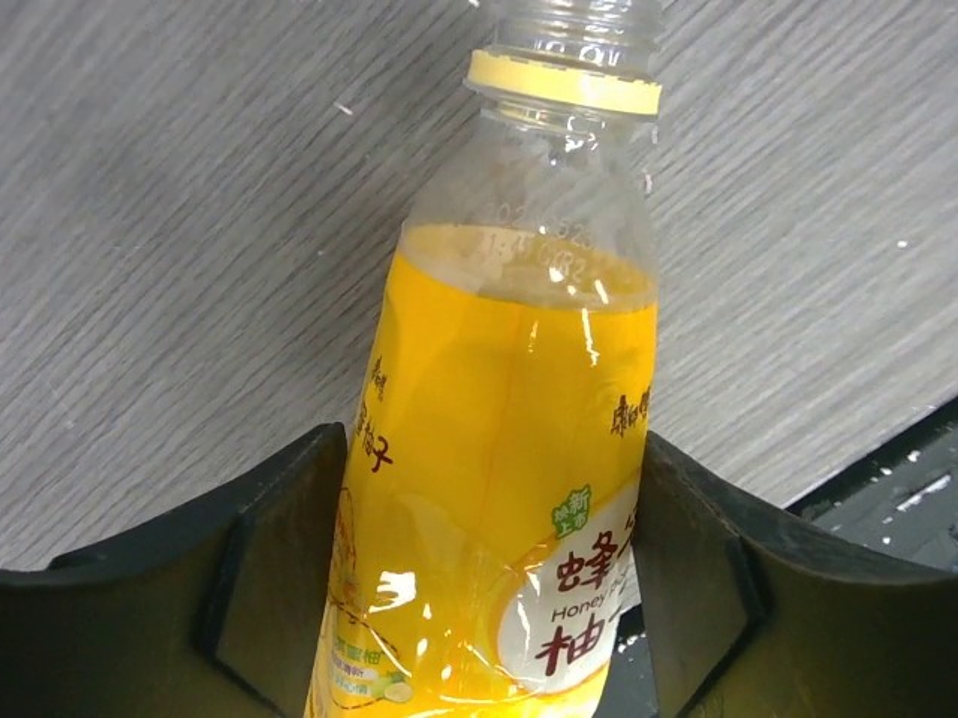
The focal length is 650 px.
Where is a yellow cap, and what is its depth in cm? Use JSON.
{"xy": [521, 75], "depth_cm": 10.5}
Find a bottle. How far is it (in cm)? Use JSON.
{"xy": [481, 569], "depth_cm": 11.0}
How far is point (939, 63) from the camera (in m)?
0.15
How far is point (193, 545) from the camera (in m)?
0.08
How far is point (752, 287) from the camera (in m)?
0.17
